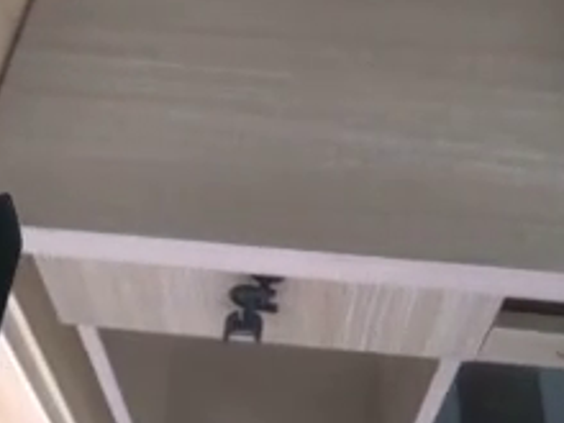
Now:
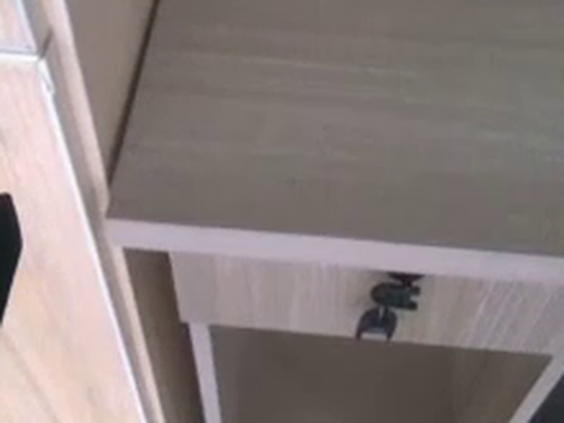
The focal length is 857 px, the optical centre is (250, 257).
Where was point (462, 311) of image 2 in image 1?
[333, 314]
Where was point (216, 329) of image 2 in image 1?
[104, 331]
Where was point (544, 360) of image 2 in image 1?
[432, 363]
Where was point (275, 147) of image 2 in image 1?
[134, 148]
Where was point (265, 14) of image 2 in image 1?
[138, 15]
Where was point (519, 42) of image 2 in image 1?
[391, 43]
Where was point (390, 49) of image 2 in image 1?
[261, 50]
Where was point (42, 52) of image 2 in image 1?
out of view
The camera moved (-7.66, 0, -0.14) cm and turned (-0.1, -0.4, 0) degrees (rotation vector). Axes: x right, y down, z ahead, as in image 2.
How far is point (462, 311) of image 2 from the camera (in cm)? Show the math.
Same point in image 1: (333, 314)
Lens distortion: small
Without the rotation = (333, 314) rotated by (0.1, 0.4, 0) degrees = (339, 313)
Parallax in x = 339 − 462 = -123 px
Pixels from centre = 339 − 250 = 89 px
Depth = (focal length × move right − pixels from centre × move ahead) / parallax = (857 × (-7.66) − 89 × (-0.14)) / (-123) = (-6564.62 − (-12.46)) / (-123) = -6552.16 / (-123) = 53.3 cm
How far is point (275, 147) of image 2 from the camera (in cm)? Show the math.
Same point in image 1: (134, 148)
Lens distortion: small
Without the rotation = (134, 148) rotated by (0.1, 0.4, 0) degrees = (140, 147)
Parallax in x = 140 − 275 = -135 px
Pixels from centre = 140 − 250 = -110 px
Depth = (focal length × move right − pixels from centre × move ahead) / parallax = (857 × (-7.66) − (-110) × (-0.14)) / (-135) = (-6564.62 − 15.4) / (-135) = -6580.02 / (-135) = 48.7 cm
